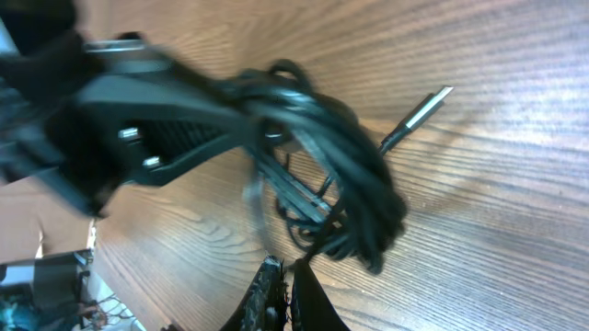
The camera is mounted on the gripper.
From where the camera sits, does the spot at pixel 308,118 lie nearer than the spot at pixel 410,186?
Yes.
From where the camera sits, does the spot at pixel 239,72 lie nearer than the spot at pixel 301,96?
No.
From where the camera sits, does the spot at pixel 465,214 lie nearer than the spot at pixel 334,251?
No.
What's the distance to the spot at pixel 351,74 from the camera position in millimetres?
293
How much distance lies between the spot at pixel 351,74 and the spot at pixel 334,251, point to point in millimetres?
204
Q: distance between the spot at pixel 308,118 and the spot at pixel 301,96 in millimetres?
6
